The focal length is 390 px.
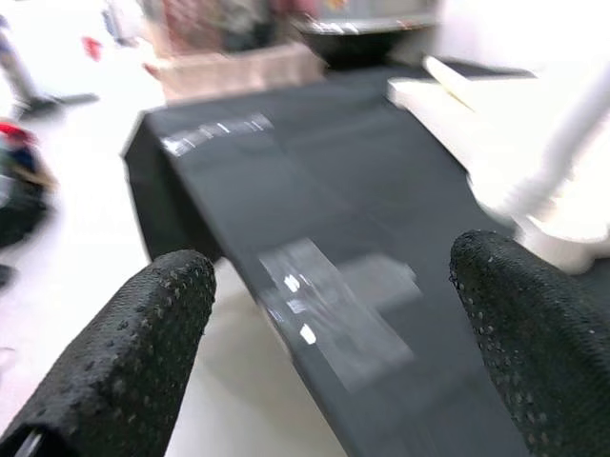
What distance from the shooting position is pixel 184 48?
115.9 cm

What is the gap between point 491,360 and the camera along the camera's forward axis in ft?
0.28

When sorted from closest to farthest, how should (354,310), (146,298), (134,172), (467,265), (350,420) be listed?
(146,298), (467,265), (350,420), (354,310), (134,172)

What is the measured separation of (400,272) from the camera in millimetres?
325

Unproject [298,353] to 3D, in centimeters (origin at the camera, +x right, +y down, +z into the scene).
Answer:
(-0.8, 8.4, 26.3)

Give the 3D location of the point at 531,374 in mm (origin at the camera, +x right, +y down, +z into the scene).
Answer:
(40, 27, 70)

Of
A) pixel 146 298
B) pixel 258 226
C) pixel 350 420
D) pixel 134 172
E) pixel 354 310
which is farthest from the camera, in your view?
pixel 134 172

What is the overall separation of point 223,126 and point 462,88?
0.39 metres

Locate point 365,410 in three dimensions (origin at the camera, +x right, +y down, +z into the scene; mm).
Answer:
(32, 107, 227)

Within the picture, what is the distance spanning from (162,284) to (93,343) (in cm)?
1.8

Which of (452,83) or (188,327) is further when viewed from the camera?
(452,83)

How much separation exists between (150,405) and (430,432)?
0.636 feet

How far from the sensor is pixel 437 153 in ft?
1.72

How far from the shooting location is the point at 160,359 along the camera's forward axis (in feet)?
0.23

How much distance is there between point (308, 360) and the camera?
257 millimetres

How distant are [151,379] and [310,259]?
0.919 feet

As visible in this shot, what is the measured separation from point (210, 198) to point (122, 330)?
0.40 m

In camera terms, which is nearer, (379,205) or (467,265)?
(467,265)

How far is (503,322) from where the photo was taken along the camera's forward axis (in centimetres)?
7.9

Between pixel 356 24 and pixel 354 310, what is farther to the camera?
pixel 356 24

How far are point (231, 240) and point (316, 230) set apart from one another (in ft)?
0.27

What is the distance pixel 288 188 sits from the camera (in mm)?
456

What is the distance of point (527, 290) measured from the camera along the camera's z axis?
73 mm
